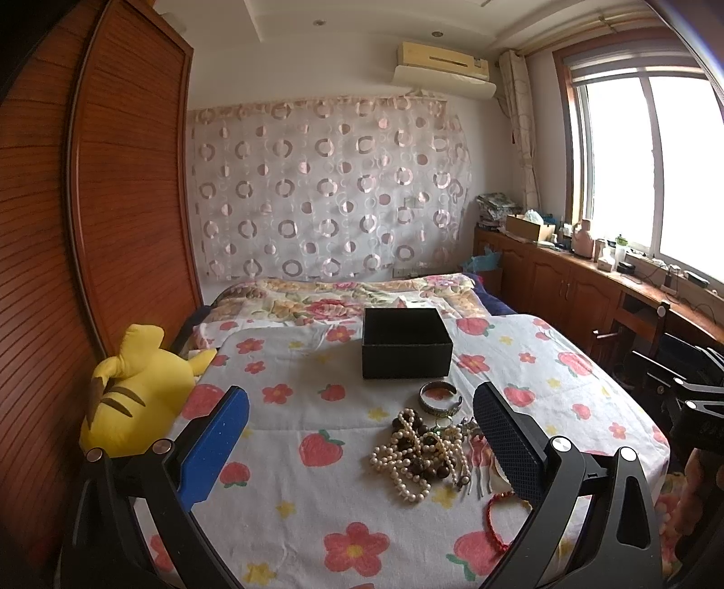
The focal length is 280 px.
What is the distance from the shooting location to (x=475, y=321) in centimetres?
55.8

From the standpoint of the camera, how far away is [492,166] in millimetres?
2096

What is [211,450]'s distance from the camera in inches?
2.91

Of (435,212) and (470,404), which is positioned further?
(435,212)

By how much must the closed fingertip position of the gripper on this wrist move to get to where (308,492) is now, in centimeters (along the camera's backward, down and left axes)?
(-9.6, 14.6, 5.2)

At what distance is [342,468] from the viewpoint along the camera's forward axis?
0.844ft

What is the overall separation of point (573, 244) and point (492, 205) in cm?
84.1

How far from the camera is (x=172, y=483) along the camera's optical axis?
4.9cm

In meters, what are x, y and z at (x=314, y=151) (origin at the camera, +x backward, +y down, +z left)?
(-1.892, -1.213, 0.363)

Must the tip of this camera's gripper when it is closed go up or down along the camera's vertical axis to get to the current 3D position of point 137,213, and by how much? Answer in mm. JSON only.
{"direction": "up", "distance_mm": 377}

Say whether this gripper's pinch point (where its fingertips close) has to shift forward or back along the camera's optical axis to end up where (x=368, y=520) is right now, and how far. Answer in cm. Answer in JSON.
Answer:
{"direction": "forward", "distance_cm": 6.8}

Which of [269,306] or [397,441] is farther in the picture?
[269,306]

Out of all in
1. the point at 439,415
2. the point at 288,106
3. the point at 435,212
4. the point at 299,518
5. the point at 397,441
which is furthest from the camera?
the point at 435,212

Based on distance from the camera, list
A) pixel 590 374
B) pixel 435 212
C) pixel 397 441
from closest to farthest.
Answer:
pixel 397 441
pixel 590 374
pixel 435 212

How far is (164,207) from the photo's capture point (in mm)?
901

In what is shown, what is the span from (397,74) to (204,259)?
86.26 inches

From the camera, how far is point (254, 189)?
6.345ft

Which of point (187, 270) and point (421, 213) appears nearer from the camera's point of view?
point (187, 270)

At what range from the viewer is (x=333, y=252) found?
2235 mm

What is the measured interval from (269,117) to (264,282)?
1.382m

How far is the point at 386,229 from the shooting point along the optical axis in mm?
2224

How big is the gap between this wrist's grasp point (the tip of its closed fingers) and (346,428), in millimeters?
212

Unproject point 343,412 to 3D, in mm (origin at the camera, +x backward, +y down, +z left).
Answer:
(-337, 133, 23)

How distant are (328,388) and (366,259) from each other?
78.42 inches

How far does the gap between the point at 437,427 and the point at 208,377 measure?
35.2 cm

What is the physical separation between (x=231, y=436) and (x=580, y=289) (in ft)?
5.599

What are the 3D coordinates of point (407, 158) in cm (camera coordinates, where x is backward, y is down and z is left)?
(-199.4, -120.8, -36.6)
